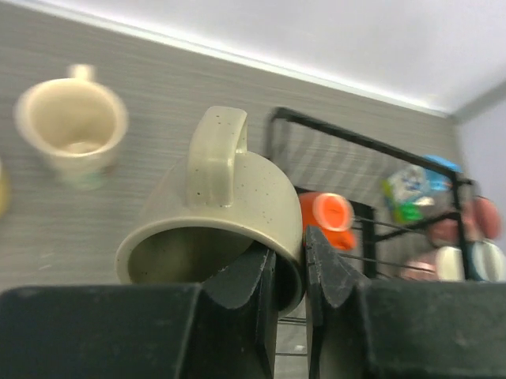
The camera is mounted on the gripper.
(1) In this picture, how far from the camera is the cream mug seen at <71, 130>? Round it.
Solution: about 43 cm
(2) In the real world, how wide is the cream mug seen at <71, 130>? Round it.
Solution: about 10 cm
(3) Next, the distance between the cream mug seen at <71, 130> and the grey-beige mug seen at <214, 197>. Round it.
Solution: about 43 cm
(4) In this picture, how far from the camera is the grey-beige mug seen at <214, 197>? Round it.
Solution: about 10 cm
